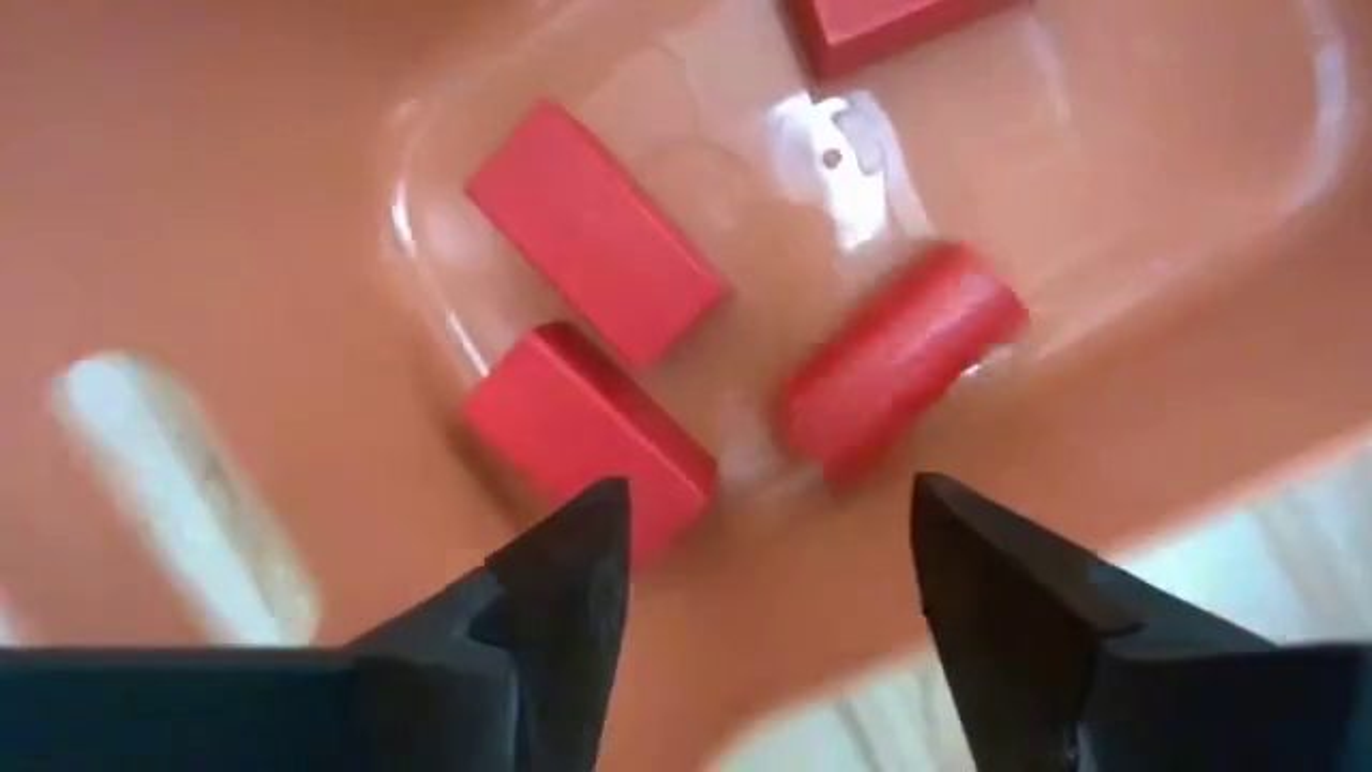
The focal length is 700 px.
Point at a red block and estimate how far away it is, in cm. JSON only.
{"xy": [554, 191], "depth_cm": 15.4}
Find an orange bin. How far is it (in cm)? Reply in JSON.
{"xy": [249, 239], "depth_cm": 15.4}
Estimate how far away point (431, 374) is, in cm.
19.2
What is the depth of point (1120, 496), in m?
0.12
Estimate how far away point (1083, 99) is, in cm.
16.5
